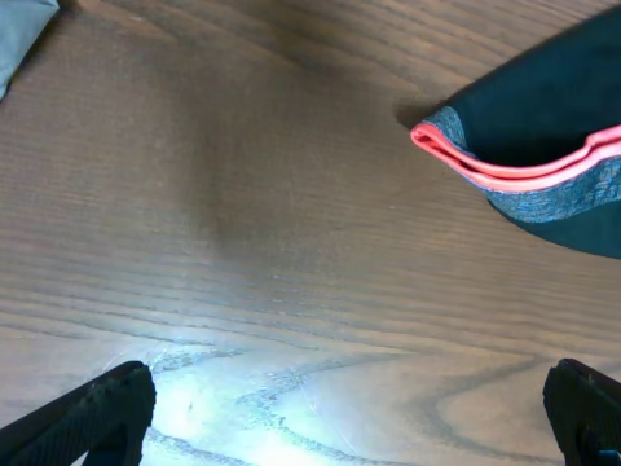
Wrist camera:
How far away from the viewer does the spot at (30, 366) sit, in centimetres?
Approx. 24.5cm
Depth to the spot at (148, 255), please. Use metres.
Approx. 0.257m
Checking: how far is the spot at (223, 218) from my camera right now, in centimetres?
Approx. 26.4cm
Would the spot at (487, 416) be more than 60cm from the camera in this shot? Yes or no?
No
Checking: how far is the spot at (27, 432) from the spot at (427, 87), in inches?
Approx. 11.3in
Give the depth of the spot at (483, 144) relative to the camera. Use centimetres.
Approx. 29.1cm
